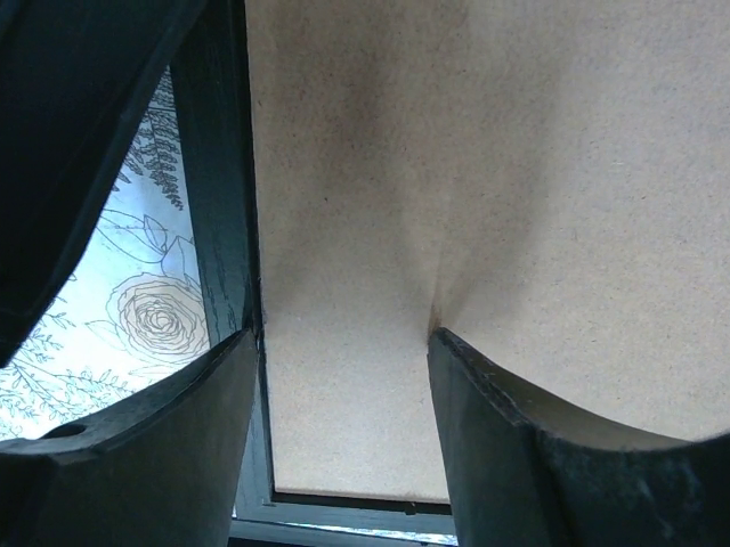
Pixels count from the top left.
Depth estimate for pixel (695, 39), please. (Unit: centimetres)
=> 10.6 cm.
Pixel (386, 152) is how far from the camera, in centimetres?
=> 12.1 cm.
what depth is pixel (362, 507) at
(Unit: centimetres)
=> 19.7 cm.
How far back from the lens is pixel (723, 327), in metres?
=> 0.148 m.
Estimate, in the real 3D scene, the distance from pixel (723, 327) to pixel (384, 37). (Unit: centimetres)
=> 12.8 cm.
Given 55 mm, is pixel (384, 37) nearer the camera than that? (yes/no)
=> No.
